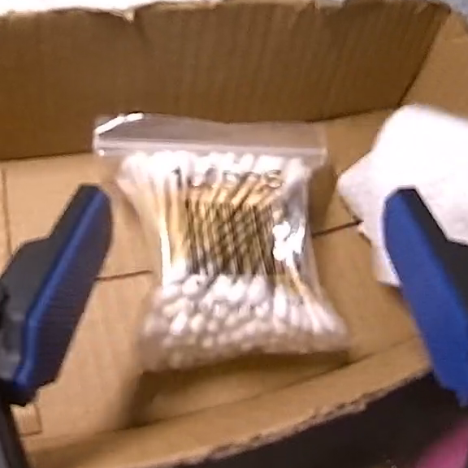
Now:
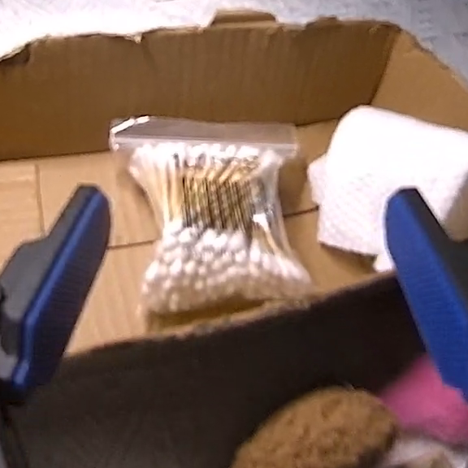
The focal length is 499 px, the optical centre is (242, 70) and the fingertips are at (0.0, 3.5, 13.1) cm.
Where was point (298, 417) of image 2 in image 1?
out of view
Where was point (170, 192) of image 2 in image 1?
[169, 218]
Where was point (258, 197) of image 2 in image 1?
[282, 223]
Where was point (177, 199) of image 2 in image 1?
[179, 227]
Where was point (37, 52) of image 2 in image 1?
out of view
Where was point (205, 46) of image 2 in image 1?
[217, 25]
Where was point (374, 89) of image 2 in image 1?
[412, 80]
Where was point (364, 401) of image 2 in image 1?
out of view
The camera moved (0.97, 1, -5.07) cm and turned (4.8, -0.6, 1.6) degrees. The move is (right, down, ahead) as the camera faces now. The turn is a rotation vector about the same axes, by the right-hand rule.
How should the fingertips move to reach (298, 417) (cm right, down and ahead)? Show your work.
In image 1: out of view, so can't triangulate
Estimated depth ≈ 11.6 cm
Right of the camera ≈ 1.6 cm
Down from the camera ≈ 9.9 cm
Offset = (right, down, depth) − fingertips = (1.6, 9.9, 11.6) − (0.0, 3.5, 13.1) = (1.6, 6.4, -1.5) cm
Would the fingertips close on that exact spot? no
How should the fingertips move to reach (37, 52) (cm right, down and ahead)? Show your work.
In image 1: out of view, so can't triangulate
Estimated depth ≈ 19.8 cm
Right of the camera ≈ -8.6 cm
Down from the camera ≈ -0.8 cm
Offset = (right, down, depth) − fingertips = (-8.6, -0.8, 19.8) − (0.0, 3.5, 13.1) = (-8.6, -4.3, 6.7) cm
Would the fingertips close on that exact spot? no
